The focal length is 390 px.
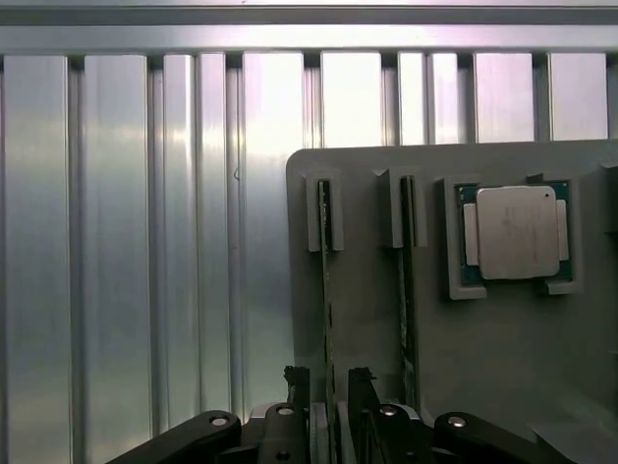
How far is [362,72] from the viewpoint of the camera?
0.651ft

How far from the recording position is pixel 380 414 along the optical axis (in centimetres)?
10.1

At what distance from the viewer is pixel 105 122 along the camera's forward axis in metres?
0.19

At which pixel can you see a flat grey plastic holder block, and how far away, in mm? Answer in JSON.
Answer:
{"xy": [370, 319], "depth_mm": 187}

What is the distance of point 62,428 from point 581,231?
0.907ft

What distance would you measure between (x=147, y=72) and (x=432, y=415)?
0.22 meters

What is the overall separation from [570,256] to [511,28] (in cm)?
12.2

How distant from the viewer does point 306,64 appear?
0.20m

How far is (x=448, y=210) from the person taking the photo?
7.09 inches

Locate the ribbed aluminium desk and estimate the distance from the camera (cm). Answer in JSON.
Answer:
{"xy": [144, 241], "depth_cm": 19.3}

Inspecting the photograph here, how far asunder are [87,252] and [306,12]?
16.5 cm

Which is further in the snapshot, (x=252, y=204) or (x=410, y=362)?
(x=252, y=204)

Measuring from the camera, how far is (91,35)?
19.5cm

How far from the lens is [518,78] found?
0.20 metres

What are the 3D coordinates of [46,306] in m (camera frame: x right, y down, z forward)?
(-0.130, 0.037, 0.190)

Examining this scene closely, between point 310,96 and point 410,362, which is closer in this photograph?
point 410,362

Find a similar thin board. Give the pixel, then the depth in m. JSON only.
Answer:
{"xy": [406, 290], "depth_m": 0.177}

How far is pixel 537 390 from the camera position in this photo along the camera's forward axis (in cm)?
18.9

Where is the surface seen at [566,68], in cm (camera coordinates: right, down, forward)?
(13.6, -8.6, 20.2)
